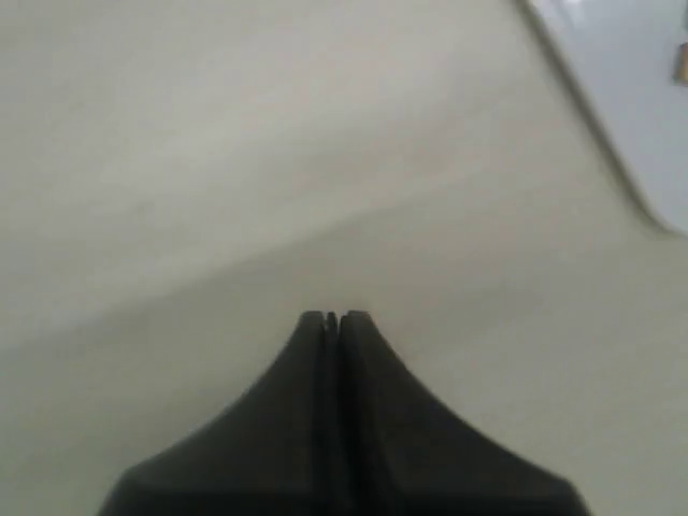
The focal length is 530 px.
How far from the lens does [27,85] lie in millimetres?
244

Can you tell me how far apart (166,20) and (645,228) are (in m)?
0.24

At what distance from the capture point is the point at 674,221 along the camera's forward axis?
25.5 cm

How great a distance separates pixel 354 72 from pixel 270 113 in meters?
0.04

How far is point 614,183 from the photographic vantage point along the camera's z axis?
25.4 cm

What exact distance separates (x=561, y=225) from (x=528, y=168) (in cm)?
3.3

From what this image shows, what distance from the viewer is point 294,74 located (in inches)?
9.58

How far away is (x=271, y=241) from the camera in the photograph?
25.6 cm

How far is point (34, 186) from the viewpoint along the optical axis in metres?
0.25

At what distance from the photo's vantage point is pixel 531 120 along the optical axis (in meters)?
0.25

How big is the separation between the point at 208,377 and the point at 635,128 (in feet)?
0.78

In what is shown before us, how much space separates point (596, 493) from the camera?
0.917 ft

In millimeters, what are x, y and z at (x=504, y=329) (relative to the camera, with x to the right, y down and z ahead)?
(81, 48, 265)

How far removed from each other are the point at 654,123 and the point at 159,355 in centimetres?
26.2

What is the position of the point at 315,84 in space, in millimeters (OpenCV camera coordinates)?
(-12, -69, 244)

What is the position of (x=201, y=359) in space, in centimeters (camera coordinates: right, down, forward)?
(-7.0, 6.3, 26.5)

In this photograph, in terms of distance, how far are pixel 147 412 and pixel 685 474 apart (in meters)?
0.28

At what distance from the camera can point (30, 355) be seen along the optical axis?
26.5cm
